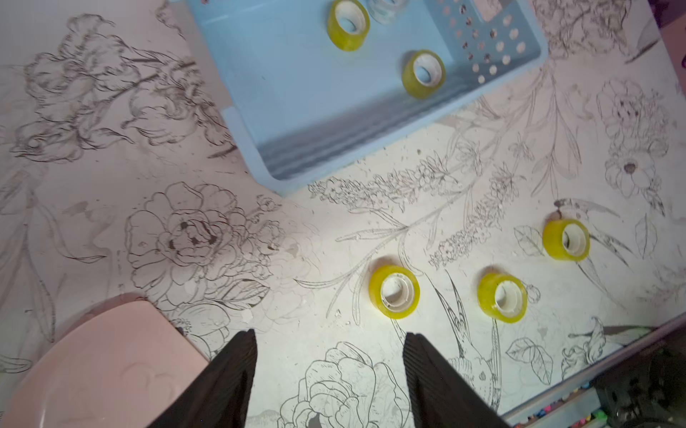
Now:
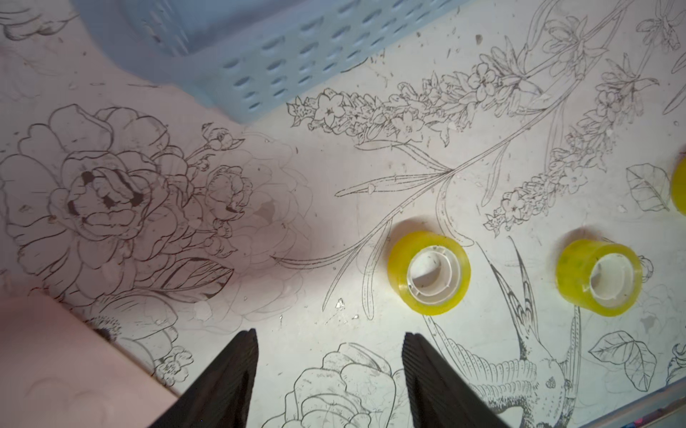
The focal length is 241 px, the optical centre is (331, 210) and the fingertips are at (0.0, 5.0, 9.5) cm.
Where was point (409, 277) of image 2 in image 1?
[382, 294]
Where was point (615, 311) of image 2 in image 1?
[513, 320]
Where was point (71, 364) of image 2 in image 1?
[156, 352]
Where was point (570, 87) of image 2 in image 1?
[474, 180]
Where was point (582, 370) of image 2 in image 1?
[503, 366]
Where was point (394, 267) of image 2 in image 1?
[372, 288]
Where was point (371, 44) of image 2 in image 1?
[358, 155]
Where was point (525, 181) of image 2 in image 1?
[452, 235]
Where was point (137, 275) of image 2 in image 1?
[206, 290]
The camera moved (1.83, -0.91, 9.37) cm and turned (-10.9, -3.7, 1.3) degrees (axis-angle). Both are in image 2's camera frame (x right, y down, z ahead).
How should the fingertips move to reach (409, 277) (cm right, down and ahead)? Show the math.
Same point in image 1: (382, 294)
Lens distortion: small, but non-square pixels can throw off triangulation
Estimated depth: about 15.1 cm
Right of the camera: about 4.9 cm
Down from the camera: about 4.0 cm
Offset = (right, down, depth) - fingertips = (4.9, 4.0, 15.1) - (0.0, 5.0, 9.5) = (4.9, -1.0, 5.6) cm
Between the fingers? no
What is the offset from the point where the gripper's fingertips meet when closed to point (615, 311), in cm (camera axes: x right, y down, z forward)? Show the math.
Same point in image 1: (513, 320)
Lens distortion: small
Corrected for the turn = (513, 320) rotated by (10.9, 3.7, -1.3) degrees = (528, 268)
Disparity in x = 528 - 615 = -87 px
Pixels from centre = 528 - 331 = 197 px
Depth = (focal length * move right - pixels from centre * move ahead) / disparity = (241 * 1.83 - 197 * 9.37) / (-87) = (441.03 - 1845.89) / (-87) = -1404.86 / (-87) = 16.1 cm
Right of the camera: about 19.1 cm
Down from the camera: about 6.4 cm
Offset = (right, down, depth) - fingertips = (19.1, 6.4, 16.1) - (0.0, 5.0, 9.5) = (19.1, 1.4, 6.6) cm
Between the fingers? no
